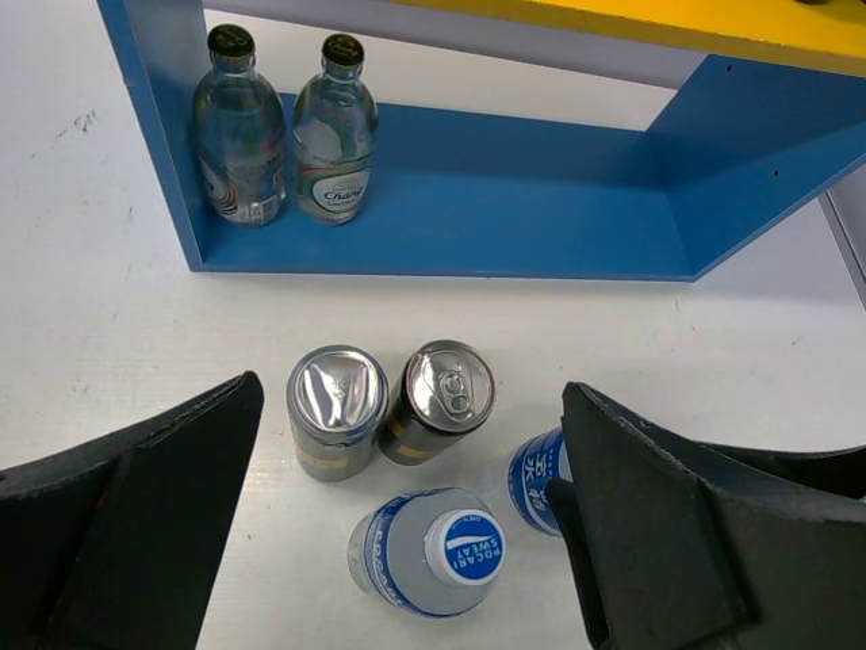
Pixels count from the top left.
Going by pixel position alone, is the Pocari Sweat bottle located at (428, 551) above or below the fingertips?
below
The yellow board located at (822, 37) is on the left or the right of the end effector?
right
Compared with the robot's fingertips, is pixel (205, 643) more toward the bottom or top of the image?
bottom
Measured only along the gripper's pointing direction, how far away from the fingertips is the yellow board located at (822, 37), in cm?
25.0
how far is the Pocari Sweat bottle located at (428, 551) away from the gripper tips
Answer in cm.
10.7
